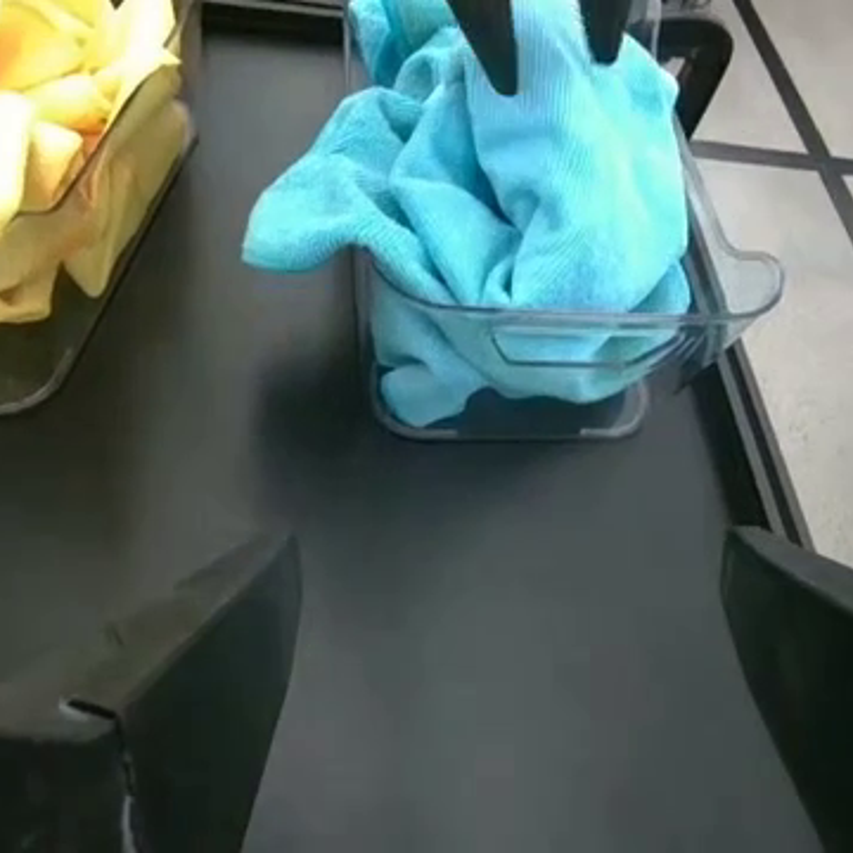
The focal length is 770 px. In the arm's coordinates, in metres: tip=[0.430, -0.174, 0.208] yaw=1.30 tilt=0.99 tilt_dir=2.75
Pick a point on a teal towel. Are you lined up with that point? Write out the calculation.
Teal towel: pixel (546, 131)
Where the gripper would land if it went straight down: (366, 814)
Offset right in the image ≈ 0.040 m
Offset up in the image ≈ 0.207 m
Image right, in the arm's axes = (cos(yaw), sin(yaw)) = (cos(1.30), sin(1.30)) = (0.267, 0.964)
Image up, in the arm's axes = (-sin(yaw), cos(yaw)) = (-0.964, 0.267)
Move = offset right * image right + offset up * image up = 0.040 * (0.267, 0.964) + 0.207 * (-0.964, 0.267) = (-0.189, 0.094) m
Goal = tip + move = (0.430, -0.174) + (-0.189, 0.094) = (0.241, -0.080) m
Length of the move = sqrt((-0.189)^2 + 0.094^2) = 0.211 m
Lined up (within 0.02 m)? 0.211 >= 0.02, so no
